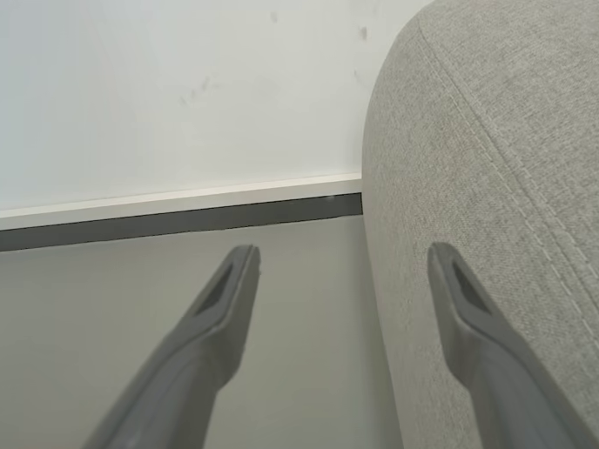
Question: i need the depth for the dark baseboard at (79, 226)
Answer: Roughly 63.7 centimeters

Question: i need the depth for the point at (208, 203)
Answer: Roughly 58.0 centimeters

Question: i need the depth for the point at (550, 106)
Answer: Roughly 14.9 centimeters

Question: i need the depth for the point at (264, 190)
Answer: Roughly 56.3 centimeters

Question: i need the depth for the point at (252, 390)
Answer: Roughly 44.5 centimeters

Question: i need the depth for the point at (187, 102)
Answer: Roughly 50.1 centimeters

